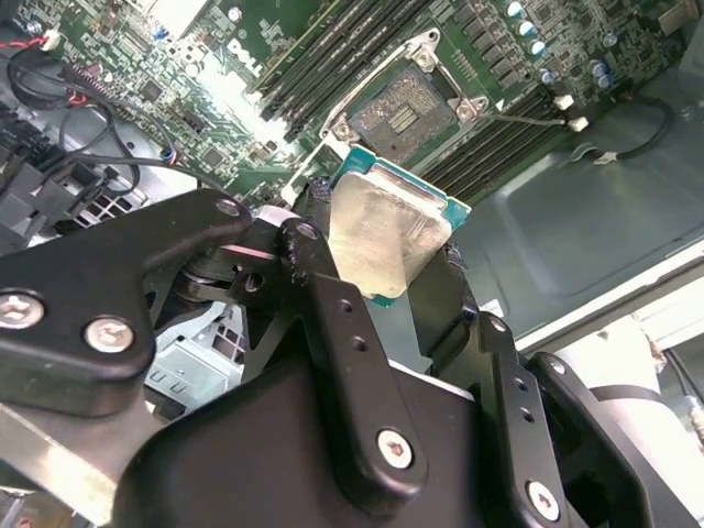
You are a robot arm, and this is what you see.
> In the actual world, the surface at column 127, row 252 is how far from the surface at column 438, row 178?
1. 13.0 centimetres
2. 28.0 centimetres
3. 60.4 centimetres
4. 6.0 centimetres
2.
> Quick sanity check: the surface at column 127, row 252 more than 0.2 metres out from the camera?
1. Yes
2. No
2.
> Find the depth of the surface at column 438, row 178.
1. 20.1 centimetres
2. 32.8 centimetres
2.
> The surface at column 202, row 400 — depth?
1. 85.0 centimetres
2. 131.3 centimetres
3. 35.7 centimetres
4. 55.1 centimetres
3.
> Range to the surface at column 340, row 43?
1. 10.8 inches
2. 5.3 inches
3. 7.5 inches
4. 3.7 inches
1.
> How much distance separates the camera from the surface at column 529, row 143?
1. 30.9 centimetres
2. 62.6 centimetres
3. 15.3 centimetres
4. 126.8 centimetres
1.
